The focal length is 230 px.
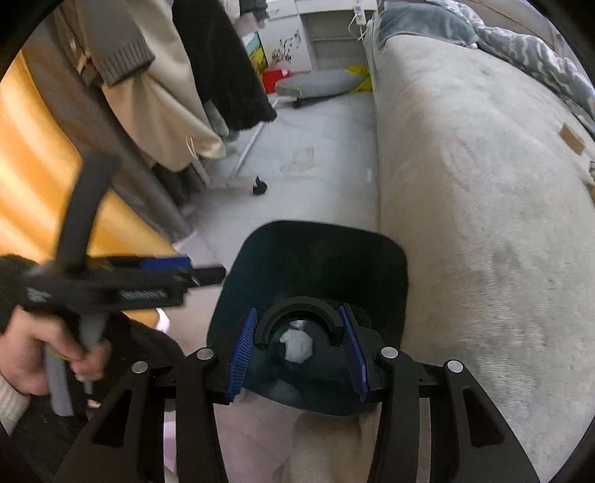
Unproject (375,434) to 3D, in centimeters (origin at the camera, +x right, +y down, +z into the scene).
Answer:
(6.7, 15.7, 13.9)

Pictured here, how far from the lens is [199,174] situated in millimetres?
706

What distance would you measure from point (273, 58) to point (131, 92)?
1316 millimetres

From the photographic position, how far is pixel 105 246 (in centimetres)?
42.9

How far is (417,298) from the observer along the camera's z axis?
0.163m

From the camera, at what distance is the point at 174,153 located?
445mm

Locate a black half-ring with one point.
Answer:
(299, 316)

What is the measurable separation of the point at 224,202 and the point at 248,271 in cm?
52.0

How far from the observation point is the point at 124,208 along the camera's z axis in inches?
17.51

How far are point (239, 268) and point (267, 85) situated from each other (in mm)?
1383

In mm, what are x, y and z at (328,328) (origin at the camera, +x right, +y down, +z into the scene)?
(16, 40, 110)

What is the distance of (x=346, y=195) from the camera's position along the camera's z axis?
2.222ft

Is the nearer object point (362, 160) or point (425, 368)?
point (425, 368)

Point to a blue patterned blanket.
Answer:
[539, 56]

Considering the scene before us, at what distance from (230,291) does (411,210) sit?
0.808 feet

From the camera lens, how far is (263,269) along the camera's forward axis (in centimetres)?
37.4

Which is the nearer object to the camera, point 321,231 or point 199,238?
point 321,231

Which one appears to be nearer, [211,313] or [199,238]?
[211,313]

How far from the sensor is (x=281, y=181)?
76.8 centimetres
